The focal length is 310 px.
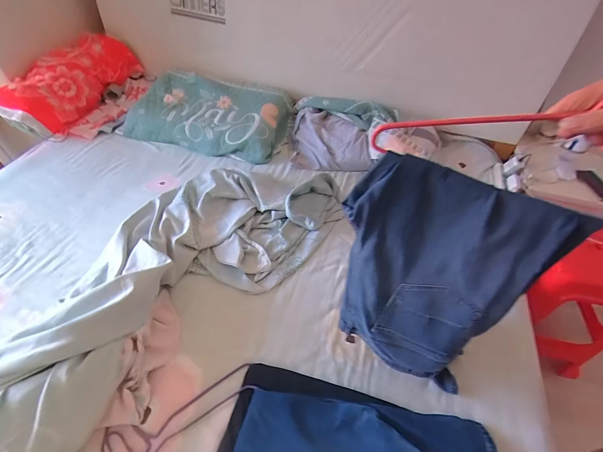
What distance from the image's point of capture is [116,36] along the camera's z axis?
1.378 meters

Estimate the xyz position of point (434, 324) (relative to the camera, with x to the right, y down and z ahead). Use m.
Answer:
(0.227, 0.168, 0.528)

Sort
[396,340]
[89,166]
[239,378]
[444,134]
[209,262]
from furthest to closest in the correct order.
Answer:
[444,134], [89,166], [209,262], [239,378], [396,340]

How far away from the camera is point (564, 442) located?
981 millimetres

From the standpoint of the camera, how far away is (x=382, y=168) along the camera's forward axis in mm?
403

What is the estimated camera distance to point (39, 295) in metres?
0.783

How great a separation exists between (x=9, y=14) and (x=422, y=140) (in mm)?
1679

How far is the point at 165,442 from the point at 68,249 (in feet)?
2.030

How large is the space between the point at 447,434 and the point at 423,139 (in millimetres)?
894

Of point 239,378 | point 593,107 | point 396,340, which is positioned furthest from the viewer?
point 239,378

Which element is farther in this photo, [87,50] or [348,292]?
[87,50]

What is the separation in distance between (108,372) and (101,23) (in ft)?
4.830

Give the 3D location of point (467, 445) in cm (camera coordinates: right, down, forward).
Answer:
(32.1, 42.5, 59.9)

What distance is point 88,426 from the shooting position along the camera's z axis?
0.556 m

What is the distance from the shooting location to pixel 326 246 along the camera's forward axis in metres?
0.911

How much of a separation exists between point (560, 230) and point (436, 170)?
16.7 centimetres

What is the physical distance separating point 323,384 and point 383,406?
0.127 meters

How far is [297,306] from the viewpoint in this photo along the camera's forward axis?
2.613 ft

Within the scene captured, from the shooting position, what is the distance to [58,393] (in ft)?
1.728

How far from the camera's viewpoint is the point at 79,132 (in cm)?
120.3

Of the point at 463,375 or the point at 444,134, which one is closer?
the point at 463,375

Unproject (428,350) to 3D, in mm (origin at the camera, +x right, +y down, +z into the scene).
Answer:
(234, 228, 567)

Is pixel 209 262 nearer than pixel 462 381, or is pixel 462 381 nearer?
pixel 462 381
